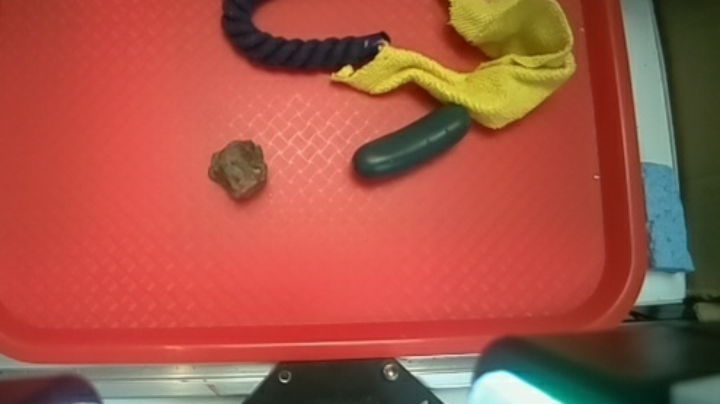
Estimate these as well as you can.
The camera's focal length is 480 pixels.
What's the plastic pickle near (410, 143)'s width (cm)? 2.2
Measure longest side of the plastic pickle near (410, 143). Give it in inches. 2.9
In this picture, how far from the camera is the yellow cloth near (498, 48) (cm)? 28.6
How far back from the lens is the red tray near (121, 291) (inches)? 11.3
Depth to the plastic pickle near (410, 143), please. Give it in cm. 27.3
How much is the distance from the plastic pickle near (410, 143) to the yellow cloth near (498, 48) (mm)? 84
